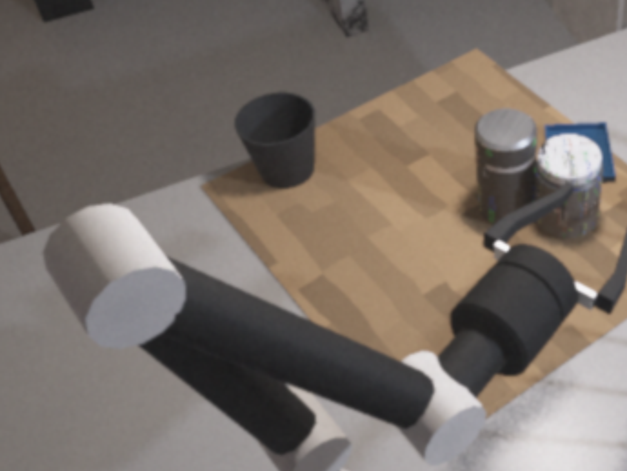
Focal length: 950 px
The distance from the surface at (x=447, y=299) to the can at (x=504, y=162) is 15.4 cm.
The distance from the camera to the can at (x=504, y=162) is 97.2 cm.
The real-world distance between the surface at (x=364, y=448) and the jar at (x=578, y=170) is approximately 34.9 cm.
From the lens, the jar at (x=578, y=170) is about 95.3 cm away.
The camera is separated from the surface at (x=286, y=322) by 59.5 cm.
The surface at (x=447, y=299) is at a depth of 99.3 cm.
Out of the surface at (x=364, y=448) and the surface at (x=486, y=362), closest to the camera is the surface at (x=486, y=362).
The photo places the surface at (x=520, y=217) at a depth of 79.2 cm.
